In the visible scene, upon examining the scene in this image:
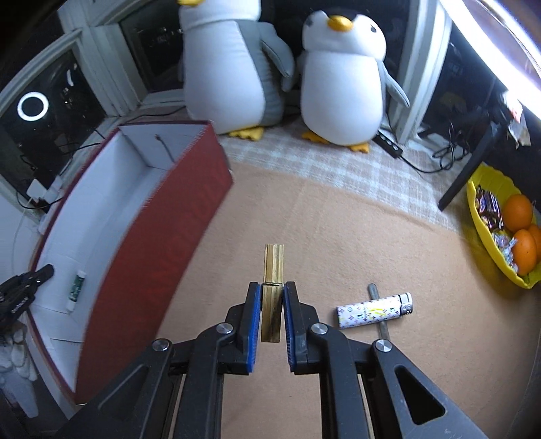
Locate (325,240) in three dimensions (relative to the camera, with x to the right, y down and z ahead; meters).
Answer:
(0.060, 0.006, 0.227)

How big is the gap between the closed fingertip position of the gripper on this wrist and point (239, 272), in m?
0.097

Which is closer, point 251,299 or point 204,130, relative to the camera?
point 251,299

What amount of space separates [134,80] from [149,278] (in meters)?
0.598

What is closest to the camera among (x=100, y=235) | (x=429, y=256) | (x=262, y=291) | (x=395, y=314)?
(x=262, y=291)

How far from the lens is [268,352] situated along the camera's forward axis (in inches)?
7.15

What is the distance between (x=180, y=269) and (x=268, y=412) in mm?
181

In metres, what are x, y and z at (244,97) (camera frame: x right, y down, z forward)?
(-0.039, -0.195, 0.250)

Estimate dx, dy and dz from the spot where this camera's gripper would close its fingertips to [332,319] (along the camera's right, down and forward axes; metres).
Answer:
(0.059, 0.049, 0.061)

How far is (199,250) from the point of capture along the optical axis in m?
0.234

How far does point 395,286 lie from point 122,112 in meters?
0.773

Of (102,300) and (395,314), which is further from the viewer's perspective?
(395,314)

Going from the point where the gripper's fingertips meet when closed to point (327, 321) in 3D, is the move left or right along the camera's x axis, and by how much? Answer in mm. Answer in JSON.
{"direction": "right", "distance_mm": 55}

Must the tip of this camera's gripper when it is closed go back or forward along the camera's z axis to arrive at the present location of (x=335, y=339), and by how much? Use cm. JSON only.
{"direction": "back", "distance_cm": 6.0}

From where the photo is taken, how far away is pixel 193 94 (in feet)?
0.855

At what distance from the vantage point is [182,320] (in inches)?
7.88

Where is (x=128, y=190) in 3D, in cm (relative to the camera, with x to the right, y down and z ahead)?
(-24.3, -7.5, 29.0)

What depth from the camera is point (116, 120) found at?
43.9 cm

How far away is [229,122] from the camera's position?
28.7 cm

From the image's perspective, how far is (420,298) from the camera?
0.186 metres

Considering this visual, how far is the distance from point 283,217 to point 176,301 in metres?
0.158

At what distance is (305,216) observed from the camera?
0.794 ft

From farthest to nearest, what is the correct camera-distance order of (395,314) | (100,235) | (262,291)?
(100,235) > (395,314) > (262,291)

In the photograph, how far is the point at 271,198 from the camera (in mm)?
257

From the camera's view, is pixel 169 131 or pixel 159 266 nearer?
pixel 159 266

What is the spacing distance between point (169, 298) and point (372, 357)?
0.690 ft

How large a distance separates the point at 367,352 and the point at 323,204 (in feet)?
0.660
